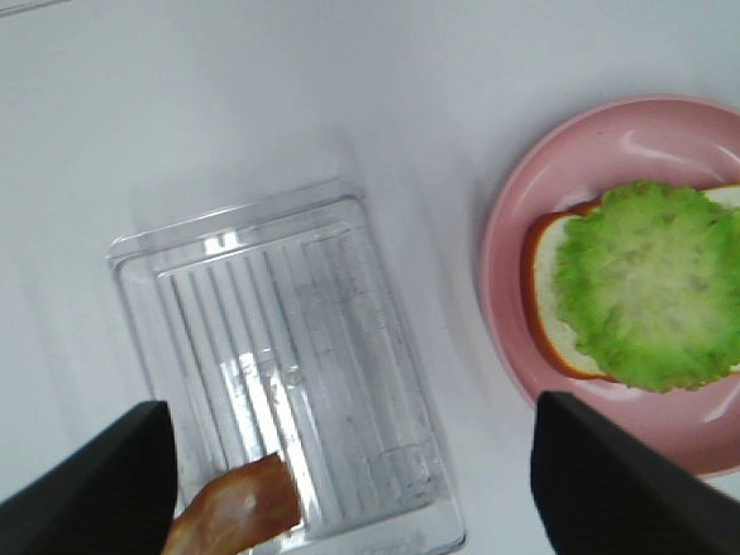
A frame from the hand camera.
how far is the plate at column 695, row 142 off the gripper centerline, left or right?
Answer: 20.2 cm to the right
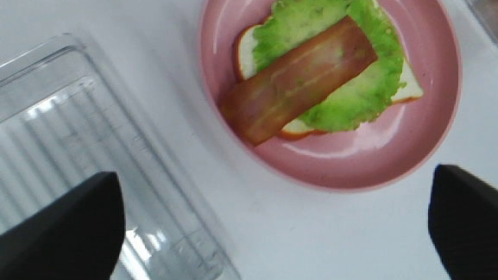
how far is the bacon at column 263, row 102 off the gripper centerline, left or right?
Answer: 0.5 cm to the left
